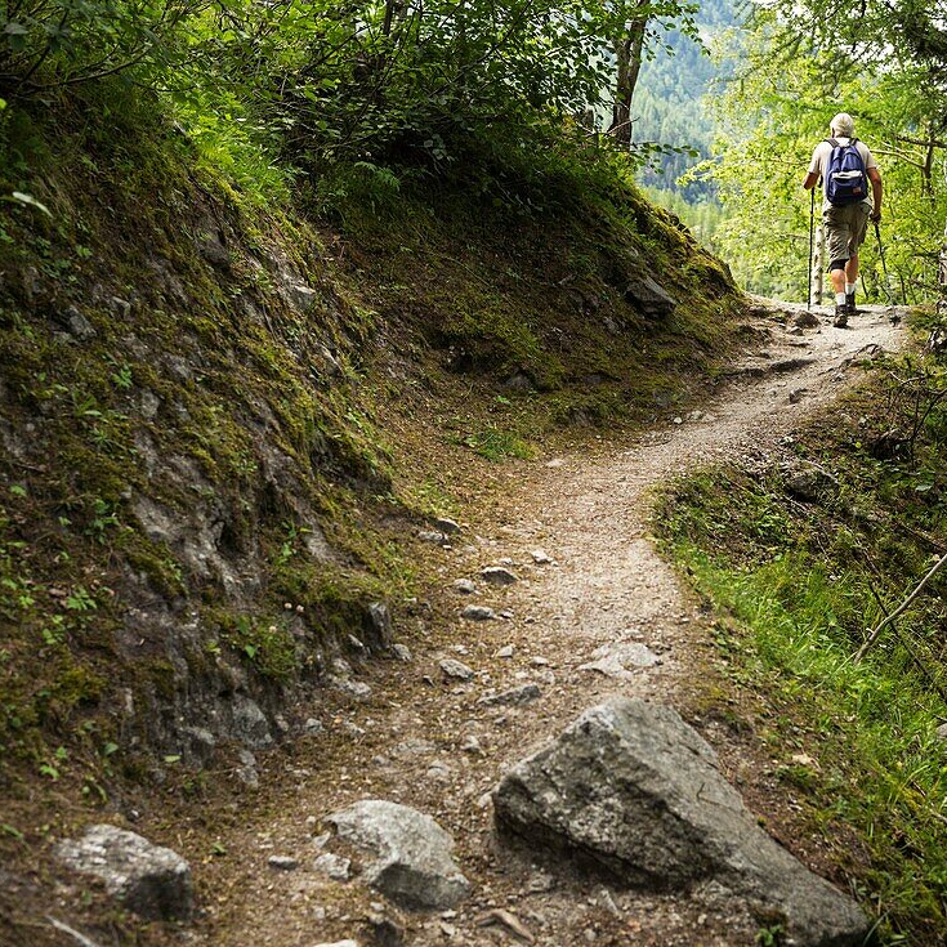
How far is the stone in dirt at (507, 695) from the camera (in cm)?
494.5
